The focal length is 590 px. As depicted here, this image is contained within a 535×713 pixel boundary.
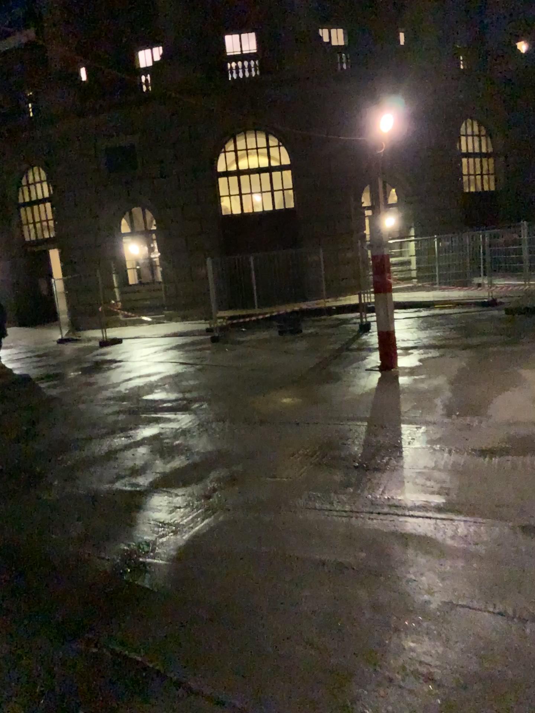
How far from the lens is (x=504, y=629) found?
7.13 ft

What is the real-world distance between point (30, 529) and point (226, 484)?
48.6 inches

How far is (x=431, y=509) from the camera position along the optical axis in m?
3.29

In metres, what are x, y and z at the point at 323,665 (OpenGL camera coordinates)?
(0.20, -1.10, -2.05)

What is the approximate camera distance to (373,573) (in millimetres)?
2652

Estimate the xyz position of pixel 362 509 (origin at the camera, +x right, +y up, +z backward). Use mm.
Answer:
(545, -915, -3375)

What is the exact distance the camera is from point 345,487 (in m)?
3.73

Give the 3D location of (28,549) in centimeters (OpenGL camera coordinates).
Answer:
(-126, -105, -313)

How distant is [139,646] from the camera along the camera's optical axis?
2.28 meters

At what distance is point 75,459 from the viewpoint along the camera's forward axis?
4707 millimetres

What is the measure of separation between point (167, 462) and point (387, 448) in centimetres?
166

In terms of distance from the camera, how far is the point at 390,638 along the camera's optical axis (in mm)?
2178

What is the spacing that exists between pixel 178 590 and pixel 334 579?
27.4 inches

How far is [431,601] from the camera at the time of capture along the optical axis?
2391mm

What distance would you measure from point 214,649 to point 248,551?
0.80 meters

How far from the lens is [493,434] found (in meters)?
4.43
